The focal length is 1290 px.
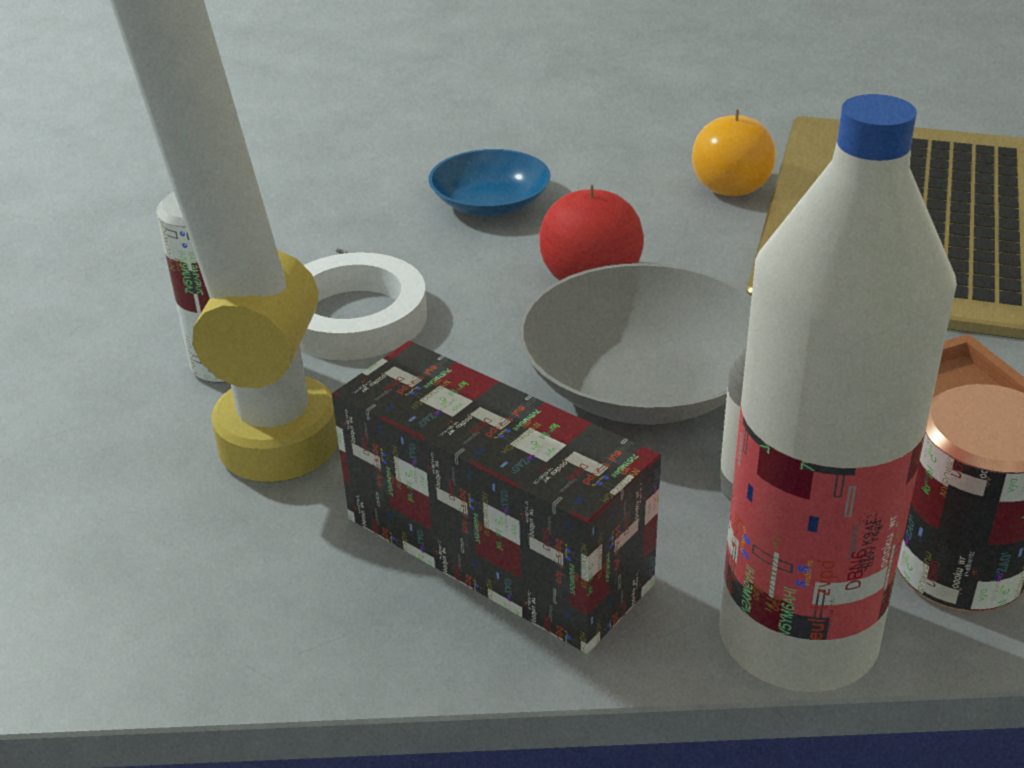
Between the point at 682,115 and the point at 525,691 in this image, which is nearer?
the point at 525,691

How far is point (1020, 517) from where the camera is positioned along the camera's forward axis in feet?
2.218

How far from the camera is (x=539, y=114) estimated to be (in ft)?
4.134

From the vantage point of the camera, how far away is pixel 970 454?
0.663 meters

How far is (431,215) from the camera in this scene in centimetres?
110.4

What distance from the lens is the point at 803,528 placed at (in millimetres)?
615

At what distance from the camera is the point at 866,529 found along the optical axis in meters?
0.613

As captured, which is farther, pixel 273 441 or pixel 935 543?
pixel 273 441

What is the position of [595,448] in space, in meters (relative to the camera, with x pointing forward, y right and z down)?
(0.691, 0.045, 0.035)

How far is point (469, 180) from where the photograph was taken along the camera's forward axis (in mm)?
1138

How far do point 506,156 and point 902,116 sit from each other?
64.7 cm

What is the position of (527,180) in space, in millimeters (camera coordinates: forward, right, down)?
(1129, 14, -178)

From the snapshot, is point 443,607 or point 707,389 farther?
point 707,389

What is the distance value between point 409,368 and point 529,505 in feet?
0.430

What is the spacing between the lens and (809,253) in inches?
21.59

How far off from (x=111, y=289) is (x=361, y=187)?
0.245m

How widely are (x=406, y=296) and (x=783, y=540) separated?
0.417 m
